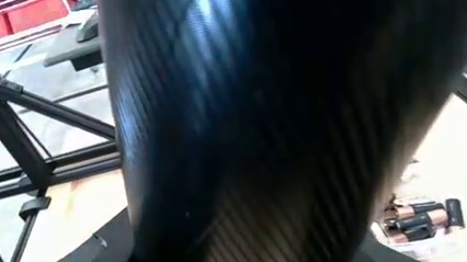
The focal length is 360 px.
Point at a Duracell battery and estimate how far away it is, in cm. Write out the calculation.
Location: (434, 217)
Opposite edges: (394, 226), (448, 215)
Size in pixels = sqrt((448 - 394)^2 + (226 - 215)^2) = 55 px
Actual size ≈ 6.1 cm
Distance = focal length * actual size / size in pixels = 360 * 6.1 / 55 = 39.9 cm
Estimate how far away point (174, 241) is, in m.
0.06
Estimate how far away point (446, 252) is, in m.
0.37
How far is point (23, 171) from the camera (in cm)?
65.8
